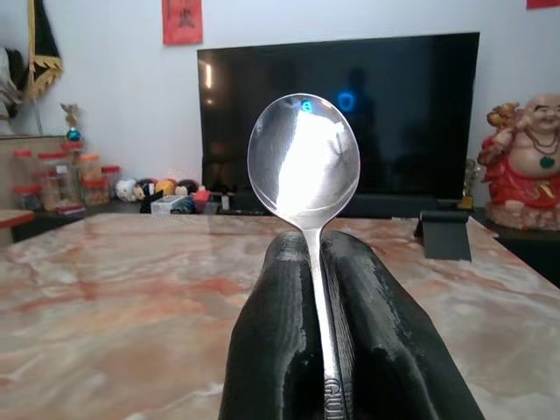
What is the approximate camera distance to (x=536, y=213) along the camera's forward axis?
1.176 metres

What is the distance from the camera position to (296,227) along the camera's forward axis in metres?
0.114

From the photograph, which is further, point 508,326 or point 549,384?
point 508,326

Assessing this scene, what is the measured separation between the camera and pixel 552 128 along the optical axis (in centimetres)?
117.9

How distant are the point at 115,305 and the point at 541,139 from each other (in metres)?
1.377

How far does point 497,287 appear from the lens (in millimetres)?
436

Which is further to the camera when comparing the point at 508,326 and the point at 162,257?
the point at 162,257

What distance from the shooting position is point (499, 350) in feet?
1.036

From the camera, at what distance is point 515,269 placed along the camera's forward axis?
0.485 metres

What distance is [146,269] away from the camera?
51.7 centimetres

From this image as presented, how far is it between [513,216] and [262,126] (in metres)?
1.344

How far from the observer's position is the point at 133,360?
1.028ft

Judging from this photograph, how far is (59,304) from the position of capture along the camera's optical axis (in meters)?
0.422

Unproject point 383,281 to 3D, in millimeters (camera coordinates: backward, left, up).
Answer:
(-72, -21, -16)

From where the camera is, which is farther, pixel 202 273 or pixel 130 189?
pixel 130 189

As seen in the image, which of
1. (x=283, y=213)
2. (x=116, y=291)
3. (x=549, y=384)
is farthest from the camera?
(x=116, y=291)

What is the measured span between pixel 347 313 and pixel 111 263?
0.554 meters

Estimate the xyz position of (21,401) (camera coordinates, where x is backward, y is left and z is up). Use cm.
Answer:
(-27.1, 19.9, -15.2)

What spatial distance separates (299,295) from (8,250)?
74.4cm

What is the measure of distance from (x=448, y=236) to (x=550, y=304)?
0.170 metres

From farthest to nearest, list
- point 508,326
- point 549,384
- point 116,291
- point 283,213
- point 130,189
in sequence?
point 130,189
point 116,291
point 508,326
point 549,384
point 283,213

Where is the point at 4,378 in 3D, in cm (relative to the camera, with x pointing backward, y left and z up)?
(-29.7, 23.2, -14.8)

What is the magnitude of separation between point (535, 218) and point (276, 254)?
1.385 m
